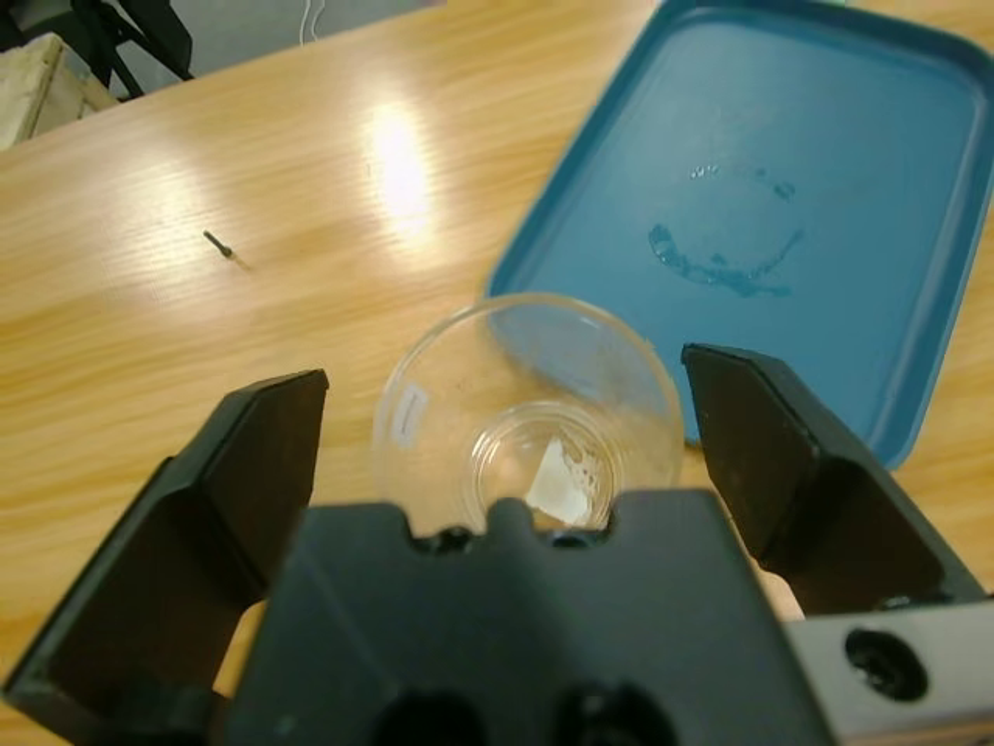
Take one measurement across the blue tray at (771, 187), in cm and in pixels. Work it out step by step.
Actual span ≈ 17.2 cm
Edges: (563, 160), (965, 281)
Span in the image = √((965 − 563)² + (281 − 160)²) = 420 px
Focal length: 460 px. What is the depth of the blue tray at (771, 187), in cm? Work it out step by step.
Distance = focal length × actual span / span in the image = 460 × 17.2 / 420 = 18.8 cm
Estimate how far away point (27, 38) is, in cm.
84.9
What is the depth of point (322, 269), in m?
0.236
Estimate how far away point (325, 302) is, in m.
0.229
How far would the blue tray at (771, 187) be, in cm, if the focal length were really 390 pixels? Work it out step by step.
Distance = focal length × actual span / span in the image = 390 × 17.2 / 420 = 16.0 cm
